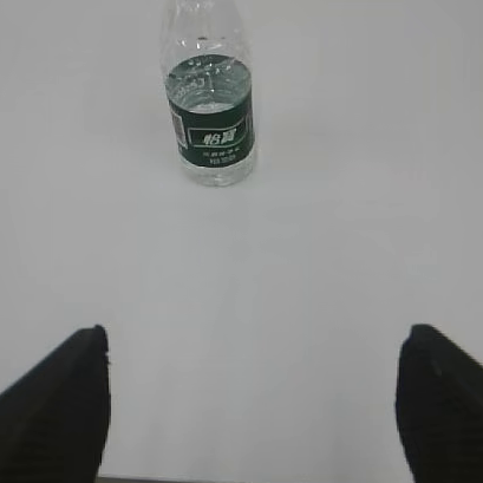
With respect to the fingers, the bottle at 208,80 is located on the left.
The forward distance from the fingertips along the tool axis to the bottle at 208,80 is 28cm.
